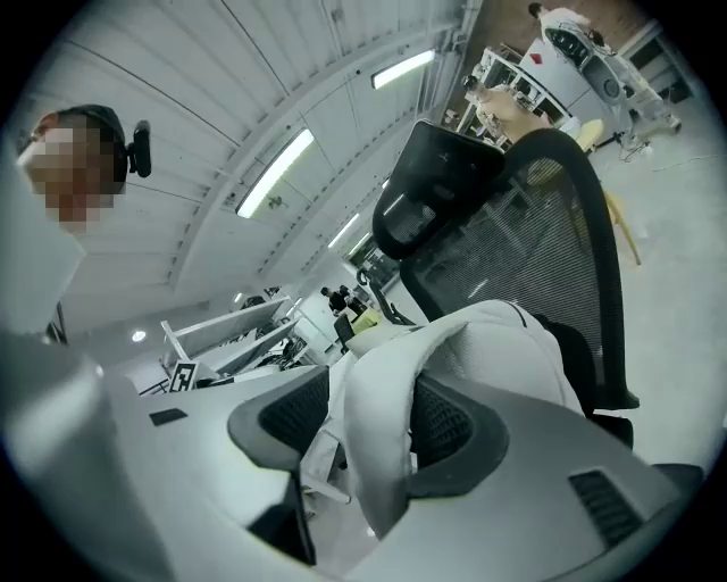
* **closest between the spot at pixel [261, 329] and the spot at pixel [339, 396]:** the spot at pixel [339, 396]
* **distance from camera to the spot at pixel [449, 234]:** 0.363 m
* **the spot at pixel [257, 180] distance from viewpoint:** 1.462 m
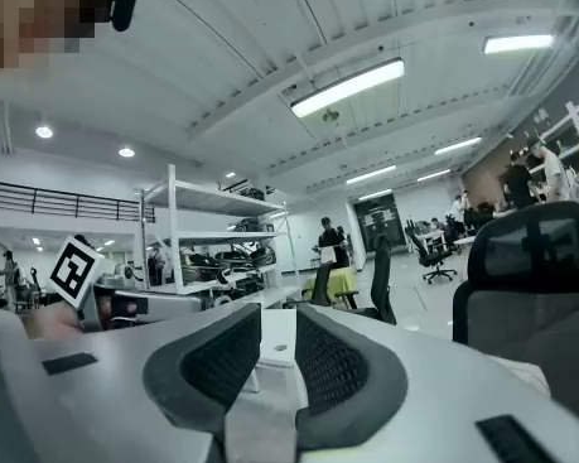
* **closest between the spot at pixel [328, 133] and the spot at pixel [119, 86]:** the spot at pixel [119, 86]
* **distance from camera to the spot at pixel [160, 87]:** 1.350 m
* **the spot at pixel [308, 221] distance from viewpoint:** 5.084 m
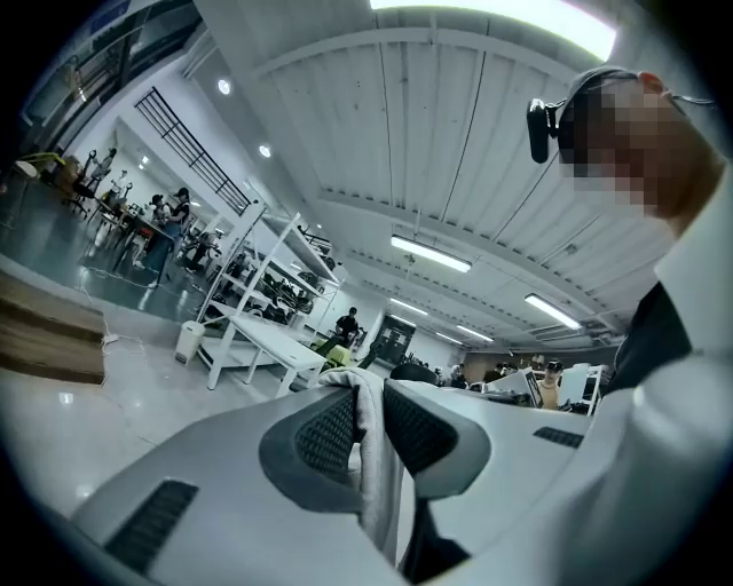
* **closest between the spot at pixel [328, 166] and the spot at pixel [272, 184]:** the spot at pixel [328, 166]
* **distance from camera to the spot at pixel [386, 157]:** 1.623 m
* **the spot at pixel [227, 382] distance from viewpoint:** 1.464 m
